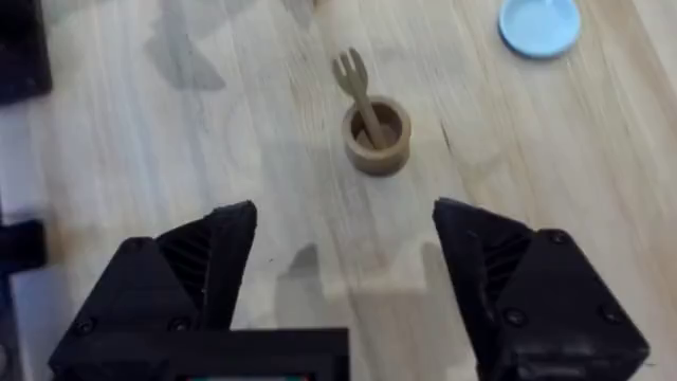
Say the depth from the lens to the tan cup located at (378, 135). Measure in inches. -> 13.6 inches
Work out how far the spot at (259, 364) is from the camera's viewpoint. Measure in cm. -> 10.5 centimeters
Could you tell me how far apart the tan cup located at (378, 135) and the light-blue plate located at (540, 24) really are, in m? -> 0.211 meters
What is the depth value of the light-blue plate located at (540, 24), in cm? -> 39.1 centimeters
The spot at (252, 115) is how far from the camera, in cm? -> 39.3 centimeters
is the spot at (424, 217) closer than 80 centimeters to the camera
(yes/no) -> yes
